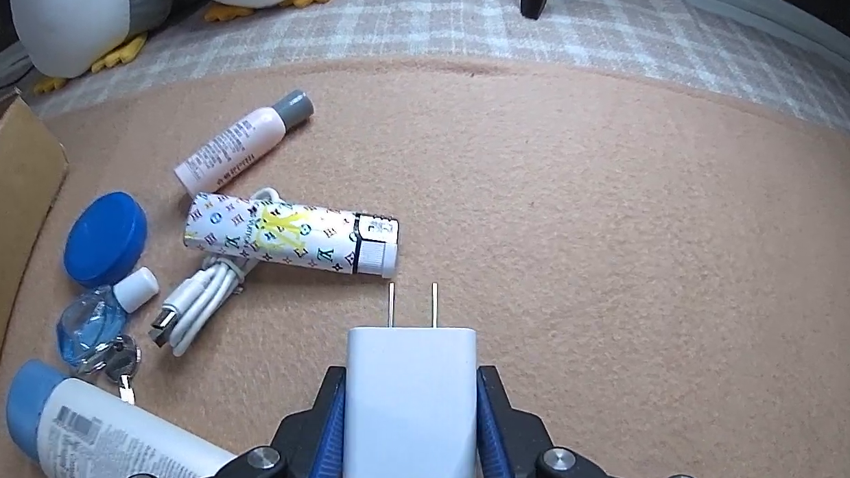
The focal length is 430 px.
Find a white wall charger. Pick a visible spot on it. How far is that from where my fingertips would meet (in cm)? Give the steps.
Where the fingertips would meet: at (413, 386), depth ≈ 12.9 cm
White wall charger: at (409, 413), depth ≈ 10.3 cm
Forward = object depth - fingertip depth = 10.3 - 12.9 = -2.6 cm
Right of the fingertips ≈ -0.1 cm
Down from the fingertips ≈ 0.0 cm
Straight-line distance = √(forward² + right² + down²) = √((-2.6)² + (-0.1)² + 0.0²) = 2.6 cm
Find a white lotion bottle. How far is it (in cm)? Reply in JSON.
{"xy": [242, 144], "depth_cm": 17.2}
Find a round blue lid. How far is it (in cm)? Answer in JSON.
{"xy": [105, 243], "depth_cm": 15.8}
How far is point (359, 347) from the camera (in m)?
0.111
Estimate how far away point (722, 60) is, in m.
0.220
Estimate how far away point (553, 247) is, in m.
0.156
